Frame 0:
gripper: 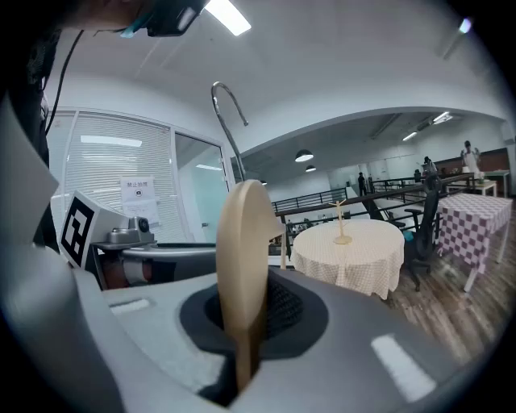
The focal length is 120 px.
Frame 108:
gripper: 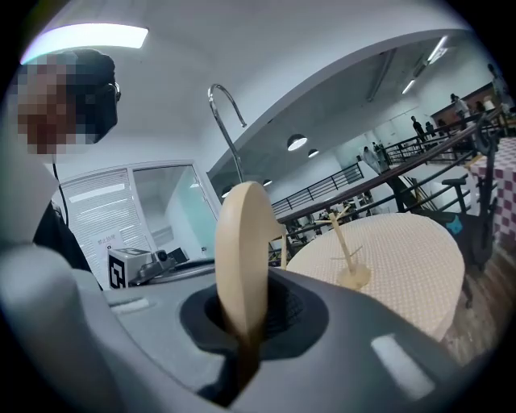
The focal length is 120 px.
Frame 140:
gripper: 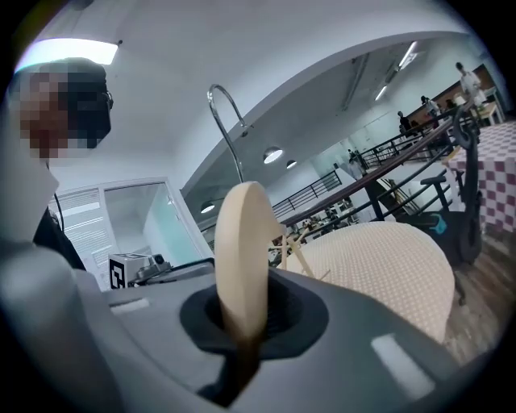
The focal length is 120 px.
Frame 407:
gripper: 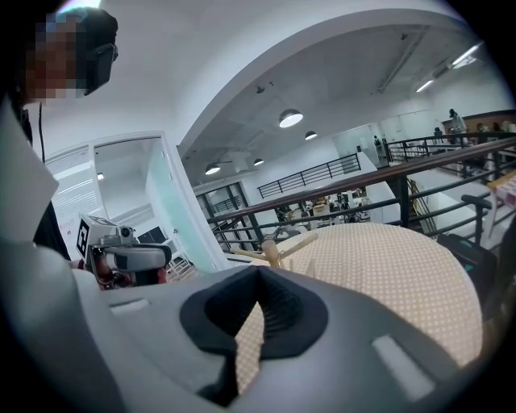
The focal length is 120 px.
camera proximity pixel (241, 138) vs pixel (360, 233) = pixel (360, 233)
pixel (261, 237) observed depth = 1.42m
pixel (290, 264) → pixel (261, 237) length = 0.86m
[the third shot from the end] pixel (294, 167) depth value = 6.68m
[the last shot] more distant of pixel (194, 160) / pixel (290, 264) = pixel (194, 160)
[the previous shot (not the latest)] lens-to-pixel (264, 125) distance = 3.78m
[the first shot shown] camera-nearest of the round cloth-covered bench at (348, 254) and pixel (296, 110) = the round cloth-covered bench at (348, 254)
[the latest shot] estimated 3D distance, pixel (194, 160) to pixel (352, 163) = 7.24m
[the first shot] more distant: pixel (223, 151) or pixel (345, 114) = pixel (223, 151)
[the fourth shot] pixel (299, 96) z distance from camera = 3.23m
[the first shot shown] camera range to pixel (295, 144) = 5.37m
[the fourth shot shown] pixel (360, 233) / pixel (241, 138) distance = 5.78m
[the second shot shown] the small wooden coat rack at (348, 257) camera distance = 0.44m
